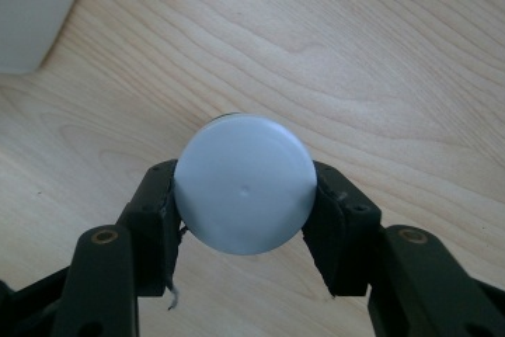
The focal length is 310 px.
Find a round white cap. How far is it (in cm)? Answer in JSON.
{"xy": [246, 177], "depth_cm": 8.6}
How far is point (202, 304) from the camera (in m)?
0.213
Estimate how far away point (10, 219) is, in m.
0.210
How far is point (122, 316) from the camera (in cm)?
4.9
